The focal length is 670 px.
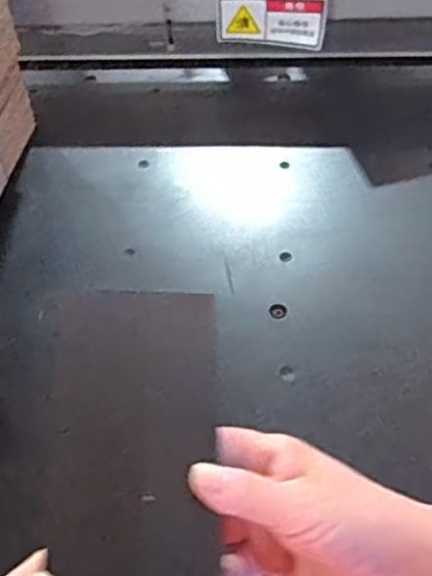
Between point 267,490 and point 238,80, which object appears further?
point 238,80

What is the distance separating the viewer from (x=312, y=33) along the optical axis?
627mm

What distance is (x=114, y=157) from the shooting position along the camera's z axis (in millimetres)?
623

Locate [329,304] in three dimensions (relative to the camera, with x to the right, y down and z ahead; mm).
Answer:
(86, 12, 526)

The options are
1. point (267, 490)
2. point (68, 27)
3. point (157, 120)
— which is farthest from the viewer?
point (157, 120)

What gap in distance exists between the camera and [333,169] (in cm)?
59.8

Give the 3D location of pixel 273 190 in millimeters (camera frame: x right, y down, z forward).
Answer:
(49, -87, 593)

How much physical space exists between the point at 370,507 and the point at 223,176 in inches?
13.32

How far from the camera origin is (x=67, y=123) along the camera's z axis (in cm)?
71.6

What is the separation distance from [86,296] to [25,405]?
10.4cm

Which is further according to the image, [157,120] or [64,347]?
[157,120]

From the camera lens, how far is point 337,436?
18.30 inches

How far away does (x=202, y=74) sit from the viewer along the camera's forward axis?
695 mm

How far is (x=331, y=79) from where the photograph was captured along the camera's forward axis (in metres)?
0.667

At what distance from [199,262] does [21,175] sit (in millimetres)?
205

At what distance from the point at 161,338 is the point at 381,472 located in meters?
0.181

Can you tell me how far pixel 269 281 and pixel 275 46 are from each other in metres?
0.253

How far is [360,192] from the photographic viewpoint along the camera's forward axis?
58.1 centimetres

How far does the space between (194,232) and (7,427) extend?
21.9cm

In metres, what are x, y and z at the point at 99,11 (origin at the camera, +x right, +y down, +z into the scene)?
(-0.114, -0.271, 0.639)

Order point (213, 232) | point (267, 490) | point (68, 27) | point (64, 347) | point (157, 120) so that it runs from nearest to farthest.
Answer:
point (267, 490), point (64, 347), point (213, 232), point (68, 27), point (157, 120)

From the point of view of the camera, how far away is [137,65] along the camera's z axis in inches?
26.83

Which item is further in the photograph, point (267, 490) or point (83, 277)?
point (83, 277)
